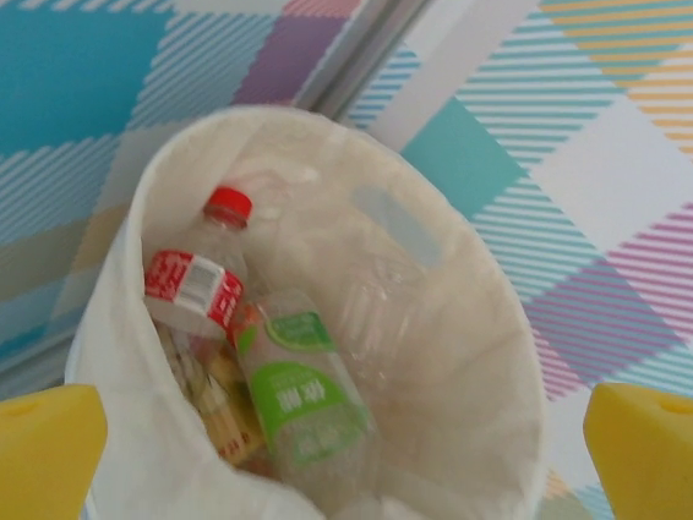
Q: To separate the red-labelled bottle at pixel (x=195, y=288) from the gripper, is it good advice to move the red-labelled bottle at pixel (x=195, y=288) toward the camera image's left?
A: yes
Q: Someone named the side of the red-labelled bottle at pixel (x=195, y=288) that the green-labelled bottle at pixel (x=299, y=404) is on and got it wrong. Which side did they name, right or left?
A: left
